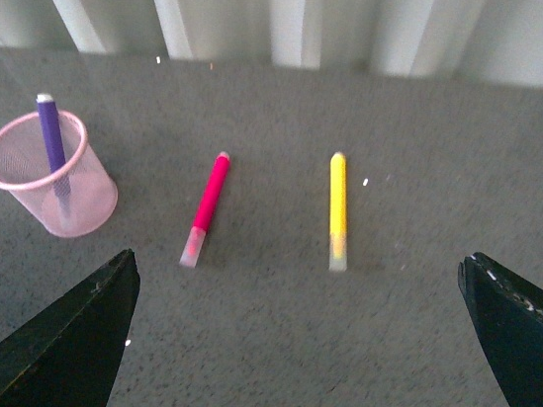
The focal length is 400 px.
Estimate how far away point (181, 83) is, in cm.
53.1
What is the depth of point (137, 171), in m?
0.438
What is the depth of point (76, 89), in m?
0.535
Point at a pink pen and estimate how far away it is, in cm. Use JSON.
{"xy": [221, 169], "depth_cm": 41.9}
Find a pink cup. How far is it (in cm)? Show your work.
Location: (71, 200)
Opposite edges: (5, 126), (110, 213)
Span in the image = √((110 - 5)² + (213 - 126)²) = 136 px
Real span ≈ 12.3 cm
Distance = focal length · real span / span in the image = 400 · 12.3 / 136 = 36.2 cm
